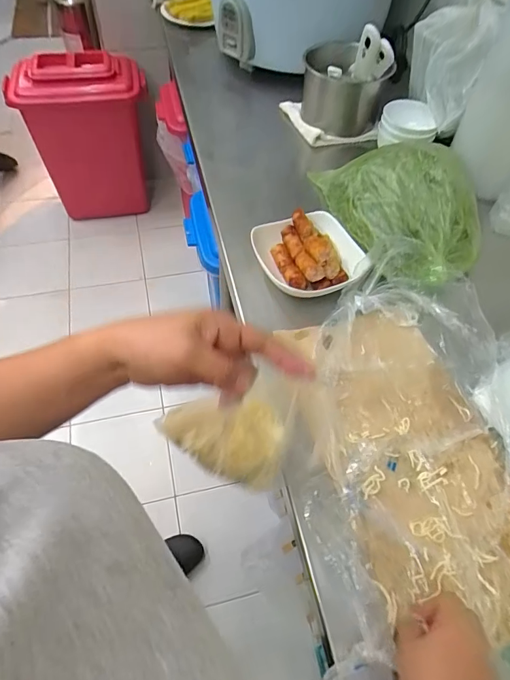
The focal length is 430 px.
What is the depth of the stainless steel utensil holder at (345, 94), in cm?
82.9
